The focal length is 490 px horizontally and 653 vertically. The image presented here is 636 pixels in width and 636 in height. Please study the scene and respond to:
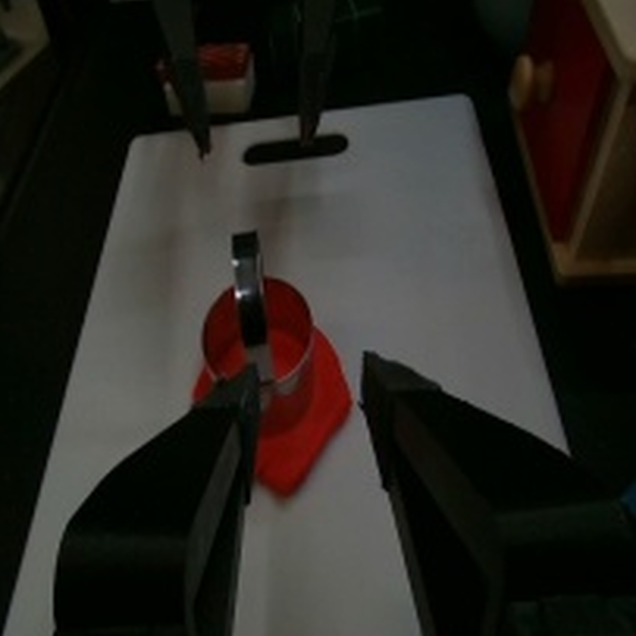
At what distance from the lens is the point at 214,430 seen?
3.93 inches

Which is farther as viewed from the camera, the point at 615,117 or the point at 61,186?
the point at 61,186

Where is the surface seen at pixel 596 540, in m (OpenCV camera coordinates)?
(0.040, 0.024, 0.073)

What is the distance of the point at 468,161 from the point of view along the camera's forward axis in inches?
14.24

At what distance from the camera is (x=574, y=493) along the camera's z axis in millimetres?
77

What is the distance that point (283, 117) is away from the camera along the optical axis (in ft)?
1.34

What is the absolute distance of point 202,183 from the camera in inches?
14.75

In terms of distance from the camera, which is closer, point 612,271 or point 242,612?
point 242,612

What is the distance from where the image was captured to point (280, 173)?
0.37m

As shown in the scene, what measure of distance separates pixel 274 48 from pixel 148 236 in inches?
6.80

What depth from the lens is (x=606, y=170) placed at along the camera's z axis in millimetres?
262

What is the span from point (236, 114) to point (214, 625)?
367 millimetres

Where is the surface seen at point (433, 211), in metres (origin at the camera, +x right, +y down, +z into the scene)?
(0.078, -0.054, 0.340)

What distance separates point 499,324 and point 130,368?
0.722 feet

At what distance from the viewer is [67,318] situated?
1.039ft

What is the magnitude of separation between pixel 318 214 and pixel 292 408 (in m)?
0.13

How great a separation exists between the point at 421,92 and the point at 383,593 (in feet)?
0.99

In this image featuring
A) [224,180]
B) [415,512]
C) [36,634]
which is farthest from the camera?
[224,180]

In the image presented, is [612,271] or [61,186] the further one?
[61,186]

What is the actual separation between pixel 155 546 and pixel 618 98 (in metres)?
0.26

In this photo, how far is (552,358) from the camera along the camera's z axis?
27.7 cm

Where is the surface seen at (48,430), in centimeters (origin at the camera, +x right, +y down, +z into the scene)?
(-15.7, 4.9, 27.5)

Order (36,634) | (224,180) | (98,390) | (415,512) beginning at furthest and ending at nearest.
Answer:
(224,180) → (98,390) → (36,634) → (415,512)
